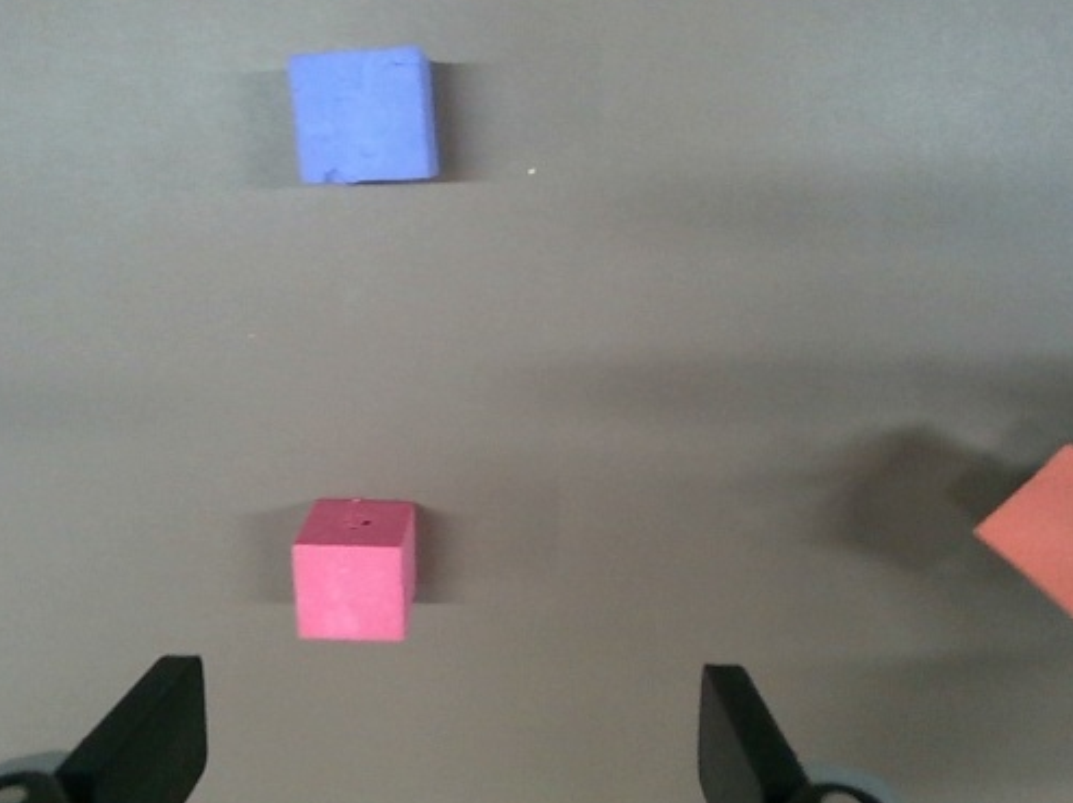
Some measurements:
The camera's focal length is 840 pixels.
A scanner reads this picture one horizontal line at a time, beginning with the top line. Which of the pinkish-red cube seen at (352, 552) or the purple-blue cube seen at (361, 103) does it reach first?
the purple-blue cube
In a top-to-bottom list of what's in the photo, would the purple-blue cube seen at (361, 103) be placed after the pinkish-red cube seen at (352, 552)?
no
